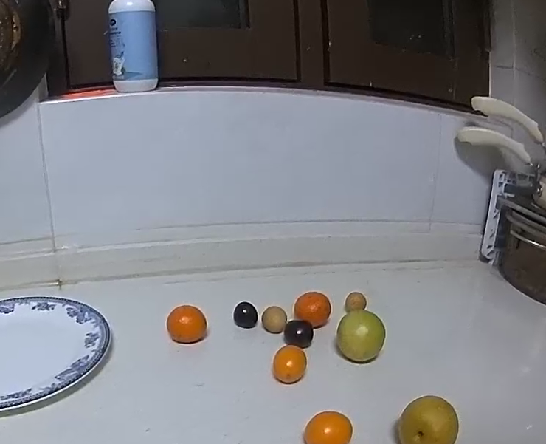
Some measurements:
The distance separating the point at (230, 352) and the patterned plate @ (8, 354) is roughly 0.23 meters.
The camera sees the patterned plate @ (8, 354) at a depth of 0.39 meters.
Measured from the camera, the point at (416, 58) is 0.74 meters away.
